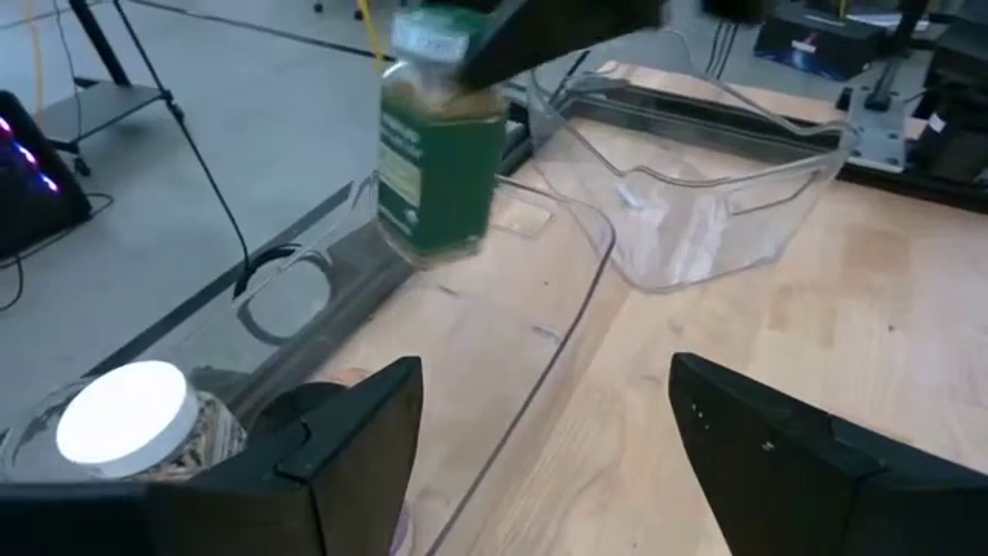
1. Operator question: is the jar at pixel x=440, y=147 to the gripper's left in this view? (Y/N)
Y
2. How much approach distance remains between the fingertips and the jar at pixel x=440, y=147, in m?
It's 0.118m.
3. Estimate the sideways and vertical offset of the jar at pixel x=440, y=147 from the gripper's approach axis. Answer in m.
Move 0.034m left and 0.037m up.
